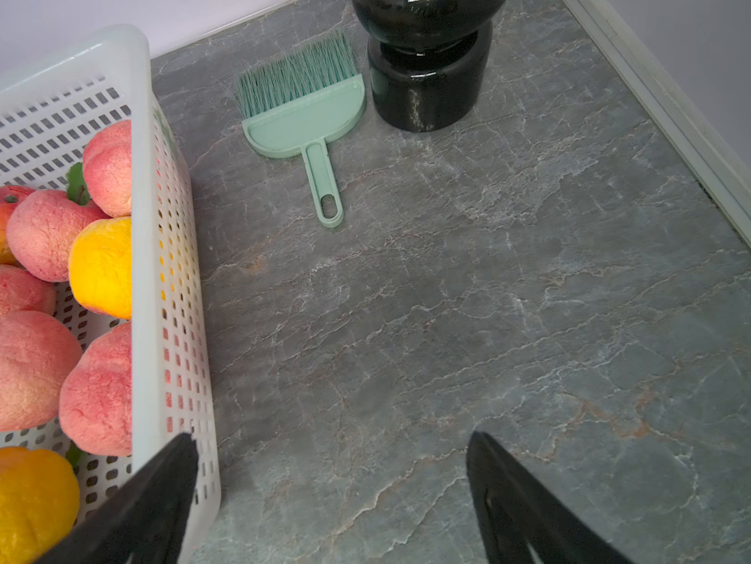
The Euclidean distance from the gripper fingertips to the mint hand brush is 29.9 cm.
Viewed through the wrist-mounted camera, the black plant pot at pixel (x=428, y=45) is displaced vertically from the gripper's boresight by 11.9 cm up.
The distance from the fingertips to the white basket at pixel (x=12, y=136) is 35.1 cm.
